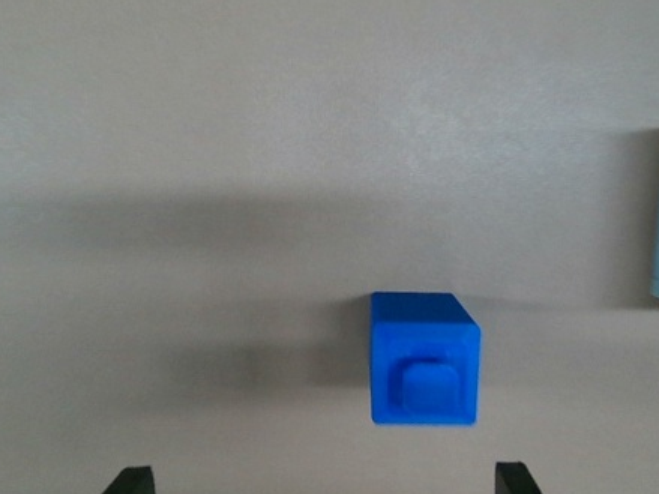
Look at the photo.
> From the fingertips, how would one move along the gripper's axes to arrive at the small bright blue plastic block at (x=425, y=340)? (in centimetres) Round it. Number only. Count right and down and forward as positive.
3, -1, 9
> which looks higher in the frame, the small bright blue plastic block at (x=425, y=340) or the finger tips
the small bright blue plastic block at (x=425, y=340)
